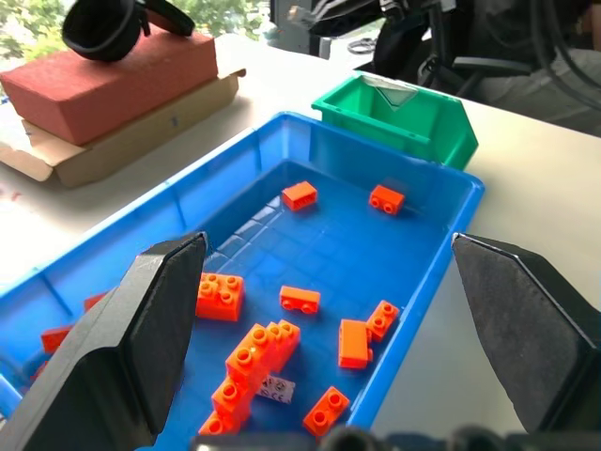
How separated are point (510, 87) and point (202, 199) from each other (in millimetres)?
1039

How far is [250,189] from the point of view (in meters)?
0.393

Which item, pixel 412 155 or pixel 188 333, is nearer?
pixel 188 333

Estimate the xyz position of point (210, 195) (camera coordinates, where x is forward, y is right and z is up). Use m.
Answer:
(0.351, -0.083, 0.030)

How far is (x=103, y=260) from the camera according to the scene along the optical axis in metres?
0.276

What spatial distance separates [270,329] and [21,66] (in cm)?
41.0

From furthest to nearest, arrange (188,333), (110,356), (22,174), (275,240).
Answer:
(22,174) > (275,240) > (188,333) > (110,356)

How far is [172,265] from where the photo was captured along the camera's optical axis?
0.077 meters

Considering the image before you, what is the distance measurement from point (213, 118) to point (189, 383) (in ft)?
1.243

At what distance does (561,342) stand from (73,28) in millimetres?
496

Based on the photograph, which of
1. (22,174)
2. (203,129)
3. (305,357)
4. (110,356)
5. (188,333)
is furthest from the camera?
(203,129)

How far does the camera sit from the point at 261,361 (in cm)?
21.7

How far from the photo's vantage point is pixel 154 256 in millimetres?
77

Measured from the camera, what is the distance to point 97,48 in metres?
0.389

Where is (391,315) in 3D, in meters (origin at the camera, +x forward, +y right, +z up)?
(0.275, 0.070, -0.065)

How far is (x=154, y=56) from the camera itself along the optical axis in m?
0.423

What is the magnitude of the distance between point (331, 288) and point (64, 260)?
0.198 meters

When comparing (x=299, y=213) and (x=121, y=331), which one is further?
(x=299, y=213)

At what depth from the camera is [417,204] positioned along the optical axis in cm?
37.2

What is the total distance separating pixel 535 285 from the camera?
0.068 m

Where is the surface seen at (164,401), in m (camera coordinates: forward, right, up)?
(0.072, -0.026, -0.034)

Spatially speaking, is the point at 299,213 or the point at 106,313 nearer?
the point at 106,313

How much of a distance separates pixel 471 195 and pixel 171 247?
0.287 meters
